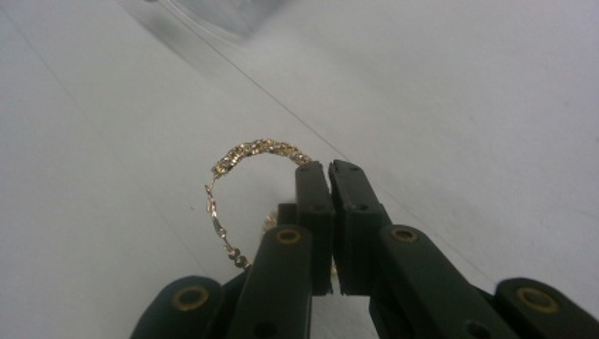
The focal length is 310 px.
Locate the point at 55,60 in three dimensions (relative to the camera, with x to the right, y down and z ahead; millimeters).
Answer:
(-180, -81, 225)

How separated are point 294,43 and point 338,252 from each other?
0.153 m

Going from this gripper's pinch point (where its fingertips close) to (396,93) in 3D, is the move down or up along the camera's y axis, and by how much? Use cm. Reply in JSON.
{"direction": "up", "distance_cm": 4.9}

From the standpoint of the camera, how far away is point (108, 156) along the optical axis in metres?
0.189

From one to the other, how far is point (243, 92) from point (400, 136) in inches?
3.77

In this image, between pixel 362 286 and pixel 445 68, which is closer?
pixel 362 286

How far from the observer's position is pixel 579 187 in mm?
141

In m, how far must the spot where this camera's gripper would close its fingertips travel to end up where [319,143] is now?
0.059

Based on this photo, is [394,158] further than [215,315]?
Yes

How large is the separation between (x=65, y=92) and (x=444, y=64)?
0.815 feet

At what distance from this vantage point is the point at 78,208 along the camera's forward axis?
179 mm

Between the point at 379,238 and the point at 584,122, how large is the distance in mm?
151

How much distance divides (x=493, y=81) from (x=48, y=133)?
0.275 meters

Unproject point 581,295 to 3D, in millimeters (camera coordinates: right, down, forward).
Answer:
(117, 53, 127)

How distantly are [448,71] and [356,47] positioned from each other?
0.055m

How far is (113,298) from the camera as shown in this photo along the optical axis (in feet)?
0.518

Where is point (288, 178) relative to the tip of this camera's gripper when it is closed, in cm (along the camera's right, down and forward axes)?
(-1.4, -0.1, 5.1)

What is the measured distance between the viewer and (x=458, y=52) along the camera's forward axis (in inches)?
6.86

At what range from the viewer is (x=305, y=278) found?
0.190 feet

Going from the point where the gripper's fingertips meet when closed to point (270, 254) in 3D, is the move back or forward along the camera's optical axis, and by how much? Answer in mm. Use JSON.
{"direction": "back", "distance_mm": 47}

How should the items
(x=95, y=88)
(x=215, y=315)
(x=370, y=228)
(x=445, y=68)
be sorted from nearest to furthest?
(x=215, y=315)
(x=370, y=228)
(x=445, y=68)
(x=95, y=88)

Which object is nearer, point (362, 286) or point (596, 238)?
point (362, 286)

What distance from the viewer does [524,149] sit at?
0.493 feet

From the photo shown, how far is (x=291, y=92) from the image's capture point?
7.18 inches

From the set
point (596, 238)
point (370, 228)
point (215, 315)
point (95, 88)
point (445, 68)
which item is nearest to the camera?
point (215, 315)

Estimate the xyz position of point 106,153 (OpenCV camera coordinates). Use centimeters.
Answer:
(-11.9, -1.0, 18.9)

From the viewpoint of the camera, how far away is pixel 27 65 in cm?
22.8
